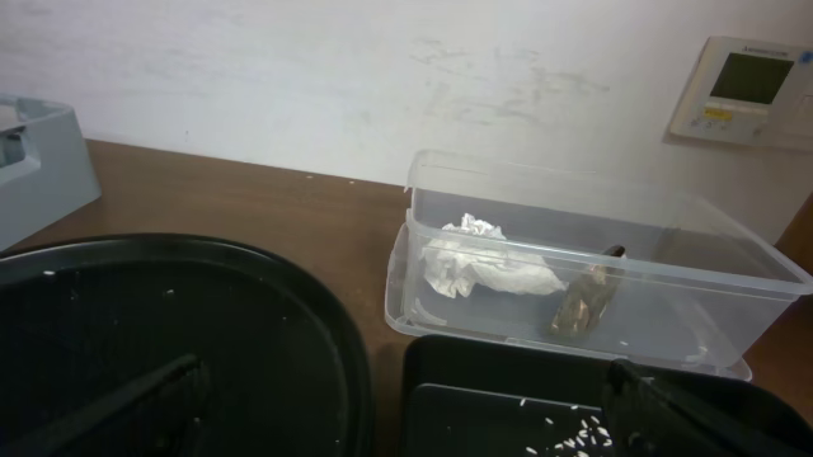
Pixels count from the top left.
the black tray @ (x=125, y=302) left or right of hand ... left
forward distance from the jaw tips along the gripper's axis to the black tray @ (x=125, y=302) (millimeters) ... 209
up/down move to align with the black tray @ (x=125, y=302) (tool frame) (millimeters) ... down: 127
